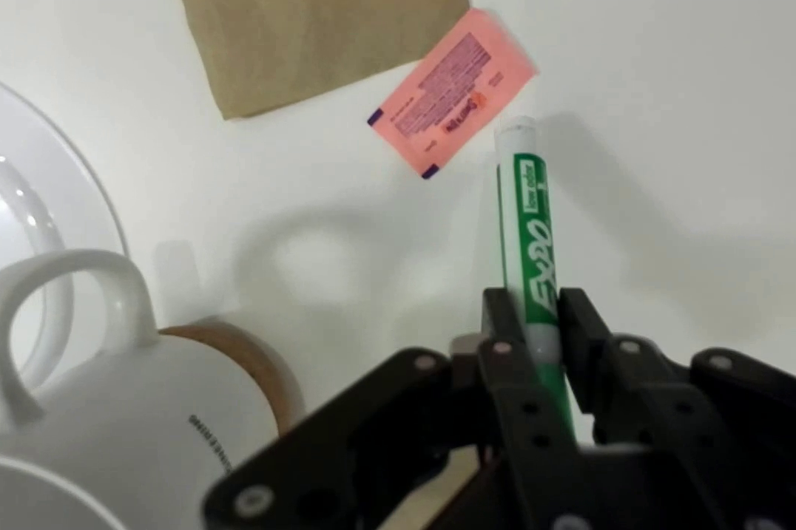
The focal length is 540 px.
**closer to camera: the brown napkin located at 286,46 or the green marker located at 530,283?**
Looking at the brown napkin located at 286,46 and the green marker located at 530,283, the camera sits closer to the green marker.

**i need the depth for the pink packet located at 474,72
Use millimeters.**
Seen from the camera, the pink packet located at 474,72 lies at a depth of 212 mm.

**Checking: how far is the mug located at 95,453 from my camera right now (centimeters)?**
The mug located at 95,453 has a depth from the camera of 14.5 cm.

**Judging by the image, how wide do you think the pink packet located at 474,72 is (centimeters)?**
The pink packet located at 474,72 is roughly 3.5 cm across.

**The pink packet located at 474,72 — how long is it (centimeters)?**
The span of the pink packet located at 474,72 along its longest direction is 6.1 cm.

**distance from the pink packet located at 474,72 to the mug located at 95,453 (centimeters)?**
A string stretched from the pink packet located at 474,72 to the mug located at 95,453 would measure 17.8 cm.

